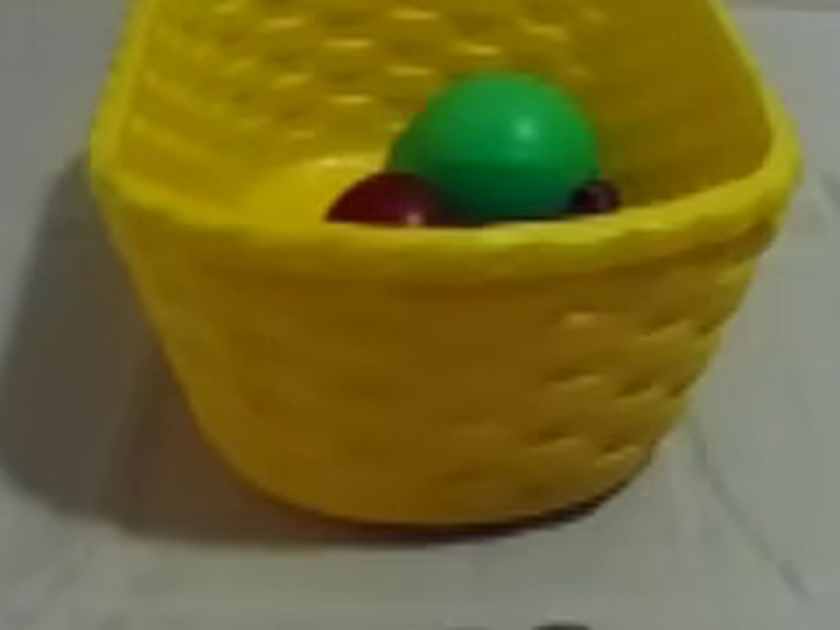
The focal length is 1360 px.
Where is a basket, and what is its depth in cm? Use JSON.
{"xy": [428, 330], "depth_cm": 31.2}
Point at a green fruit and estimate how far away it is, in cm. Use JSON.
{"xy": [495, 141], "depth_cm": 43.9}
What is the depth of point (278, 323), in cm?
31.4
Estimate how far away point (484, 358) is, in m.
0.321
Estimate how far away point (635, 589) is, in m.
0.364
